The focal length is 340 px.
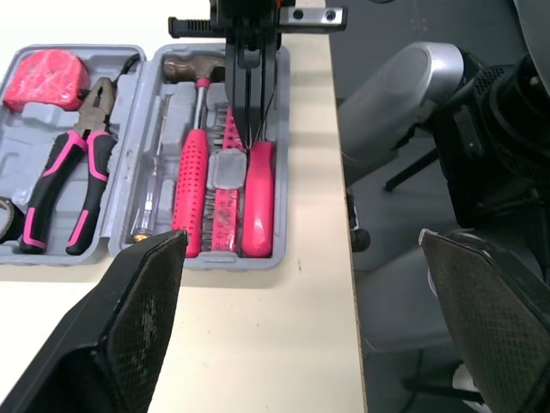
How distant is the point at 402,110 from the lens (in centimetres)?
38.3

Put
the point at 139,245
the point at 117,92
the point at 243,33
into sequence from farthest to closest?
the point at 117,92 > the point at 243,33 > the point at 139,245

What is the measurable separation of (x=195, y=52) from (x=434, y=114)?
0.257 meters

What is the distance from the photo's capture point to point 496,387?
69 mm

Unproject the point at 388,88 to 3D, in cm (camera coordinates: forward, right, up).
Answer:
(39.2, 13.1, 13.8)

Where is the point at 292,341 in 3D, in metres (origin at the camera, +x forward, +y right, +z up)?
(0.220, 0.011, -0.087)

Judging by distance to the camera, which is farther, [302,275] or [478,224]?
[478,224]

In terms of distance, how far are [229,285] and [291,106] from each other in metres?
0.158

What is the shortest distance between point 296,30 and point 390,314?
0.882ft

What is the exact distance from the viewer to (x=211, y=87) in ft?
0.911

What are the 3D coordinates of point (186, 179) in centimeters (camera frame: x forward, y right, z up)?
(24.2, -6.4, 1.9)

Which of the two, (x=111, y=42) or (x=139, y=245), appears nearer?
(x=139, y=245)

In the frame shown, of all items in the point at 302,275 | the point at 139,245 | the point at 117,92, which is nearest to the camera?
the point at 139,245

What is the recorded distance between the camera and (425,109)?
37.3 centimetres

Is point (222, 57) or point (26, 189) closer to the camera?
point (26, 189)

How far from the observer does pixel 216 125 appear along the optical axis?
0.269 metres

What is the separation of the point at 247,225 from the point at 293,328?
0.074m

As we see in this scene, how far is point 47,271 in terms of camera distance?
23.7 centimetres

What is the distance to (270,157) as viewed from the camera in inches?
9.67

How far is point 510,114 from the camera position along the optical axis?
0.880ft

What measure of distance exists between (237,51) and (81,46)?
7.24 inches

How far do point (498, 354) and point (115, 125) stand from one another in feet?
0.923

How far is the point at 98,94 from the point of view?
0.282 metres
